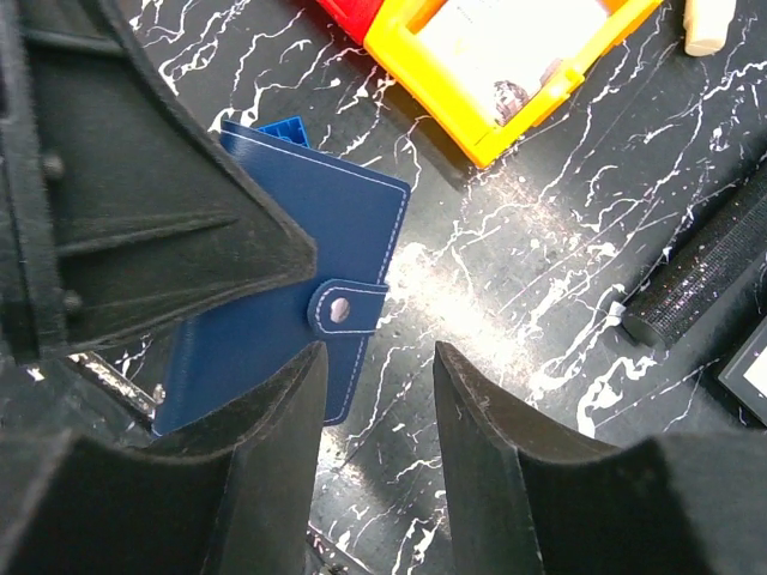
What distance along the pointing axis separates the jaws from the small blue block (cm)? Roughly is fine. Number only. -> 20
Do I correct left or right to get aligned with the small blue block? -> left
